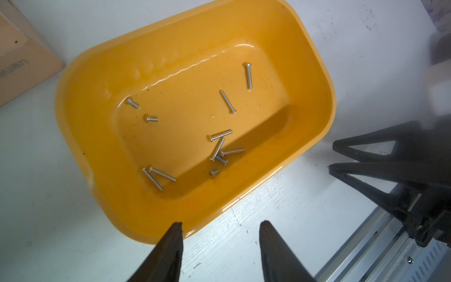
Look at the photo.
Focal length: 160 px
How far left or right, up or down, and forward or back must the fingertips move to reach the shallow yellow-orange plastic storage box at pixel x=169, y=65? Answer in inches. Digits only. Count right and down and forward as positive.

[-2.5, -3.0, 5.8]

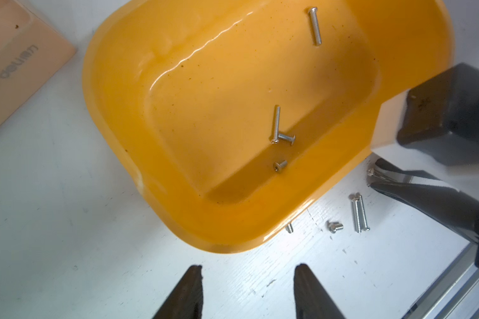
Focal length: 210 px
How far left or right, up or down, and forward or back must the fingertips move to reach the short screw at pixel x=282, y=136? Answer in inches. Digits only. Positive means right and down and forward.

[1.2, -0.5, 4.8]

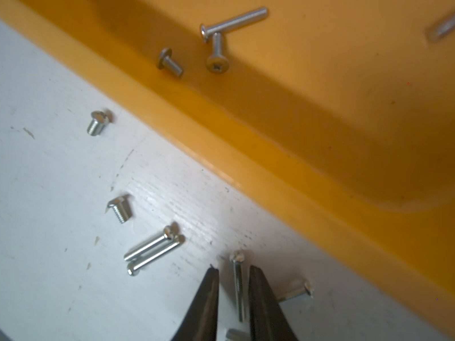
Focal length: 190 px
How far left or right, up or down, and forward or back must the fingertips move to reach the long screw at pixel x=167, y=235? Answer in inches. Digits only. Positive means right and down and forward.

[-1.3, -0.5, 0.5]

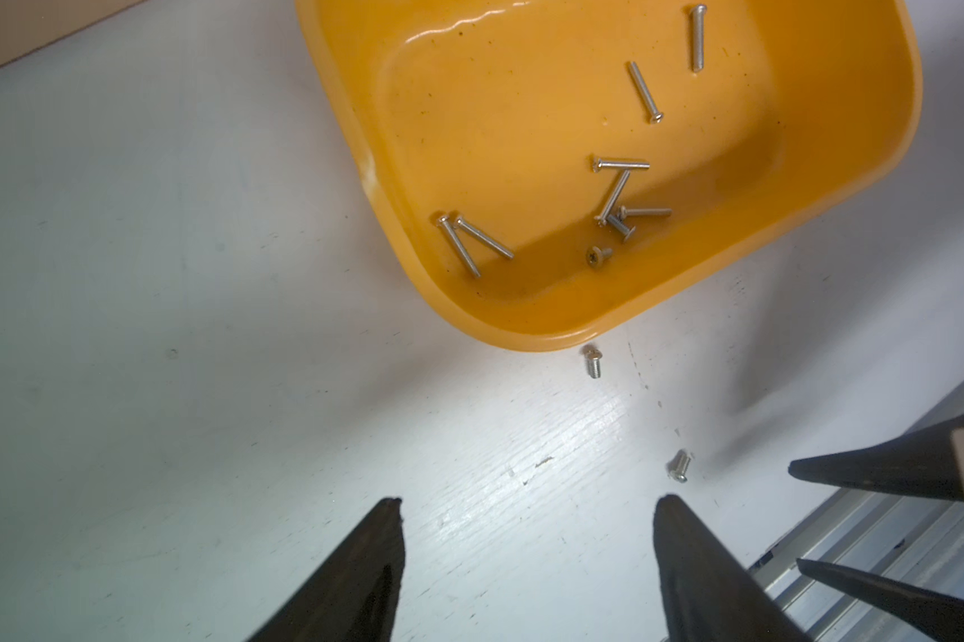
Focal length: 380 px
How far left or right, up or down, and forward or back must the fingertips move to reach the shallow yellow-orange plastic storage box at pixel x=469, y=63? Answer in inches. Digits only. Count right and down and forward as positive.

[-1.2, -4.0, 6.1]

